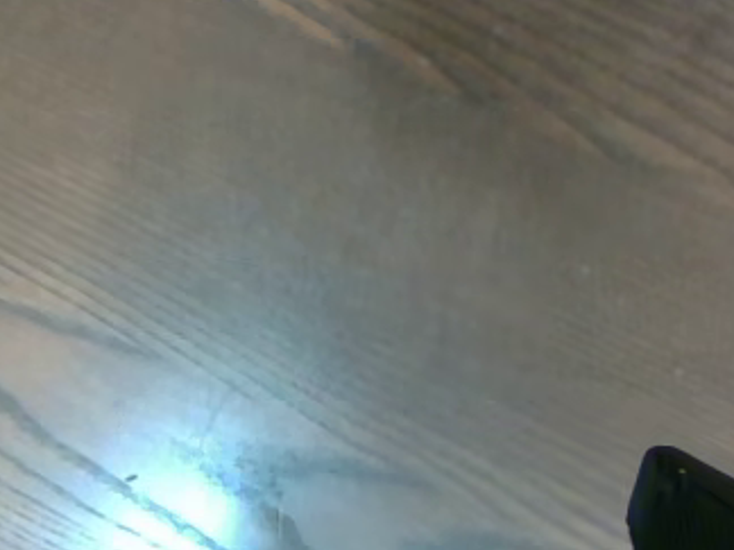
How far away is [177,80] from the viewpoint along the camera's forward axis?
36.7 centimetres

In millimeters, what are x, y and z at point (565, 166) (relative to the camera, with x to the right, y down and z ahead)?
(96, -54, 376)

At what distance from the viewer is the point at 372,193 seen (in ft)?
1.222

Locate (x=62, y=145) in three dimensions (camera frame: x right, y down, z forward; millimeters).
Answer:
(-160, -68, 365)

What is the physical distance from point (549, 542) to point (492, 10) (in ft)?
0.863

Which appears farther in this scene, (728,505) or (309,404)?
(309,404)

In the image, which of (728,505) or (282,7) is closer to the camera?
(728,505)

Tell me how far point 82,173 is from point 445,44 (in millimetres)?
197

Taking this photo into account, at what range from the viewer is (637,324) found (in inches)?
14.92

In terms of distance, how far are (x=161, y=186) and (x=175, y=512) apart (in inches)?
6.57

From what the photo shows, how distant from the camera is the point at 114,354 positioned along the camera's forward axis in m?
0.368

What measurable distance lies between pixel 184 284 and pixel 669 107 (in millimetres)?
255

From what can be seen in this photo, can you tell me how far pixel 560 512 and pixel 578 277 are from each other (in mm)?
114

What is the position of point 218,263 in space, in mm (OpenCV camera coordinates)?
(-76, -6, 370)

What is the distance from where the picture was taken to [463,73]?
1.225ft

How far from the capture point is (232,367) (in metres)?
0.371

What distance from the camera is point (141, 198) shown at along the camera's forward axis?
0.367 m

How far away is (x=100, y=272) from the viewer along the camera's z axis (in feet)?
1.205

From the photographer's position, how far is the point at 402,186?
14.68 inches

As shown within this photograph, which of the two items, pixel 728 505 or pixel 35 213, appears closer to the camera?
pixel 728 505

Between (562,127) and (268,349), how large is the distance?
0.183m
